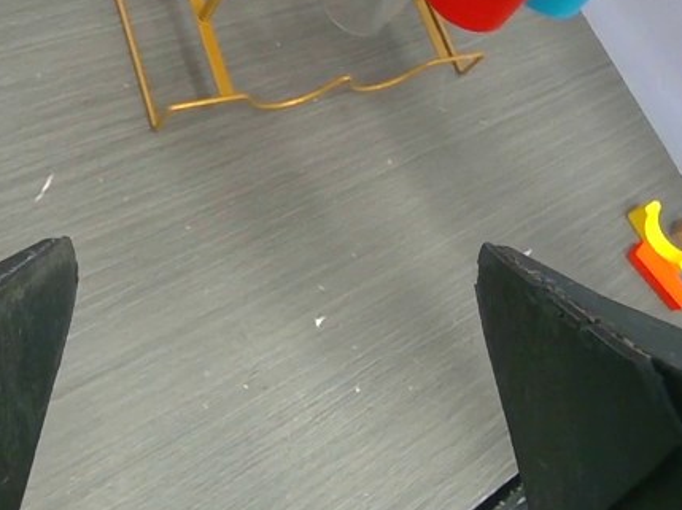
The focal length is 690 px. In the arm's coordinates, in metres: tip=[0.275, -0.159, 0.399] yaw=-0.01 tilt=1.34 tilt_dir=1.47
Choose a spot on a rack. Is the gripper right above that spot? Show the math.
Rack: at (218, 99)
Where the gripper would land: (81, 422)
Gap right in the image ≈ 0.071 m
Gap up in the image ≈ 0.244 m
Image right, in the arm's axes = (cos(yaw), sin(yaw)) = (cos(-0.01), sin(-0.01)) = (1.000, -0.010)
Image up, in the arm's axes = (-sin(yaw), cos(yaw)) = (0.010, 1.000)
Move = gap right × image right + gap up × image up = 0.071 × (1.000, -0.010) + 0.244 × (0.010, 1.000) = (0.073, 0.243) m
New position = tip + move = (0.275, -0.159) + (0.073, 0.243) = (0.348, 0.084) m
Distance to move = √(0.073² + 0.243²) = 0.254 m
Lined up (within 0.02 m)? 0.254 ≥ 0.02, so no
